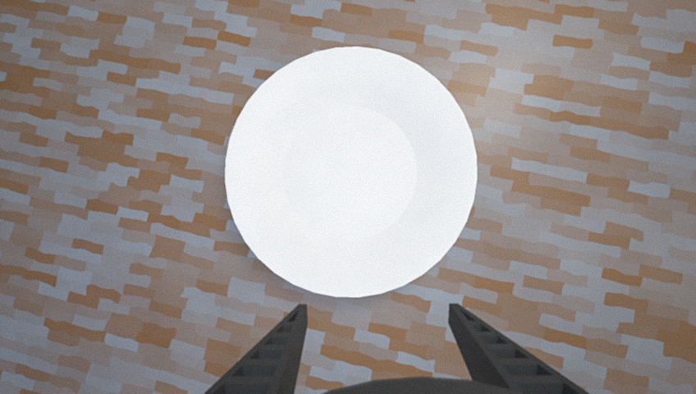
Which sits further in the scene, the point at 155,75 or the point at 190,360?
the point at 155,75

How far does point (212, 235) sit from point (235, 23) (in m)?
0.199

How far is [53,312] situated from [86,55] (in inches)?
9.63

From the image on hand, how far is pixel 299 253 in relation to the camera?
26.0 centimetres

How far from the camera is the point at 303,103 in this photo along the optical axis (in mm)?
273

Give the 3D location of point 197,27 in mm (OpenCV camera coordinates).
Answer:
(-143, -161, 296)

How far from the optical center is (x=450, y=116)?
0.252 meters

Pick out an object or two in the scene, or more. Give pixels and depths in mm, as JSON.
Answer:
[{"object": "plate", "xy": [350, 171], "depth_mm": 271}]

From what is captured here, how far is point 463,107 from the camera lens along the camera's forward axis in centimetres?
27.1

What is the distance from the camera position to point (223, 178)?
0.930 ft

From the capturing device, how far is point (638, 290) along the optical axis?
0.250m

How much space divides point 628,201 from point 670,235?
0.041 metres

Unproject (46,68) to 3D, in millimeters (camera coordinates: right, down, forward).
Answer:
(-295, -126, 305)

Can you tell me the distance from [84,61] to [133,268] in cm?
20.6

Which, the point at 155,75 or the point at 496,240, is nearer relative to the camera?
the point at 496,240

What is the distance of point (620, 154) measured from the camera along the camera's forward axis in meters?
0.259

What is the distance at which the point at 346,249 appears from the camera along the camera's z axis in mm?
263
